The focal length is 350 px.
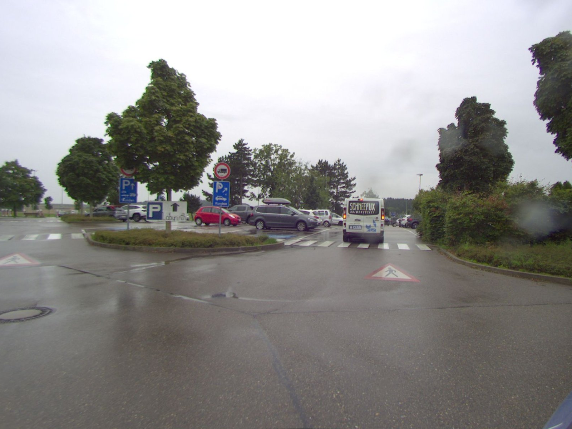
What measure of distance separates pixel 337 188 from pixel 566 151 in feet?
201

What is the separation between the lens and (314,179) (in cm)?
5712

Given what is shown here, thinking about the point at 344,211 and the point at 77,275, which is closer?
the point at 77,275

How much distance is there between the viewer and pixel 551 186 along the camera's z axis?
12.8 meters

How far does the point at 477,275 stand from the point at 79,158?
101ft

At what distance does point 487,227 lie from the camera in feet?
38.3

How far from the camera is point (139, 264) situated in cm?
901

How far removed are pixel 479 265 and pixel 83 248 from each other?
11641 mm

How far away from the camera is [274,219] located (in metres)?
24.1

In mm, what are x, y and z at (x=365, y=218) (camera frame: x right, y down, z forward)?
(3479, 187, 15337)

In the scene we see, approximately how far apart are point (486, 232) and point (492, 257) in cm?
340

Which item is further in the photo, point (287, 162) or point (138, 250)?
point (287, 162)

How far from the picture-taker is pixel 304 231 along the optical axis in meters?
23.1

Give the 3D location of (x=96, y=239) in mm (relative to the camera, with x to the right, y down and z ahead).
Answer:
(-6926, 865, 13347)

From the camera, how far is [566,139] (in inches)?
355

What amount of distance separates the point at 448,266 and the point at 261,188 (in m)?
63.9

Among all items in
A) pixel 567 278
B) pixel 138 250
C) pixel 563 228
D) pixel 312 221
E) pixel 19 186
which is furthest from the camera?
pixel 19 186

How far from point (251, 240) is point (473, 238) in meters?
7.82

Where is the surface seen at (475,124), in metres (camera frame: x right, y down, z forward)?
(9.54, -4.34, 17.40)

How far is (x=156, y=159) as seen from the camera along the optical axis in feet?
41.4

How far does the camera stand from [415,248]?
43.2 ft

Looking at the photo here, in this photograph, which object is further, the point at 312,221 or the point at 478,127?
the point at 312,221

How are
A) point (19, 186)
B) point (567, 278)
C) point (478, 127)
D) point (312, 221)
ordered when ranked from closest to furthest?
point (567, 278), point (478, 127), point (312, 221), point (19, 186)
